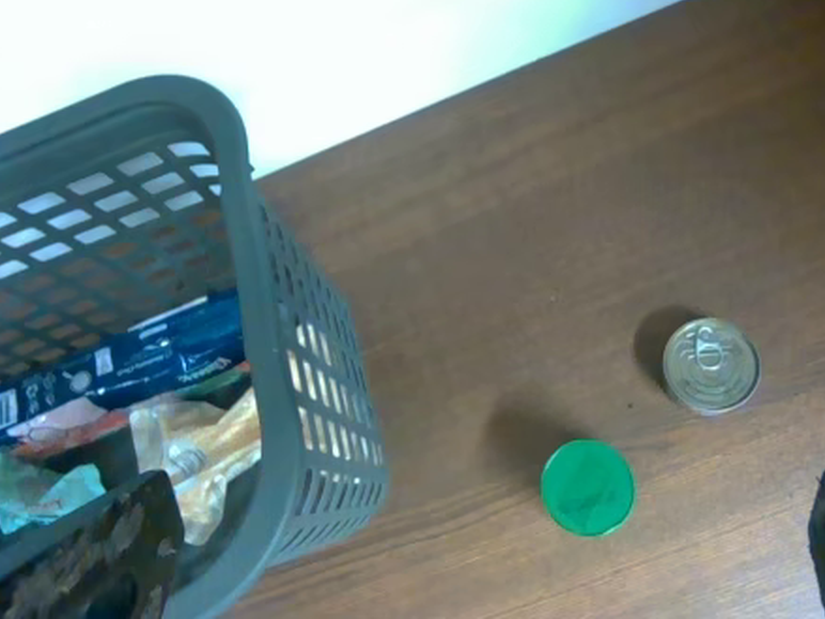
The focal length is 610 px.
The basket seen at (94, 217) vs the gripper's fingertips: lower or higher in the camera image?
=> Higher.
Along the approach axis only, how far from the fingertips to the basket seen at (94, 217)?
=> 33.6 centimetres.
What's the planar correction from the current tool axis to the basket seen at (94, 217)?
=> Left by 29.1 centimetres and down by 6.8 centimetres.
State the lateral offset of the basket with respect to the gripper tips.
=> Left by 29.1 centimetres.
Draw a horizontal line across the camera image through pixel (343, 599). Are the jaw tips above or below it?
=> Above.
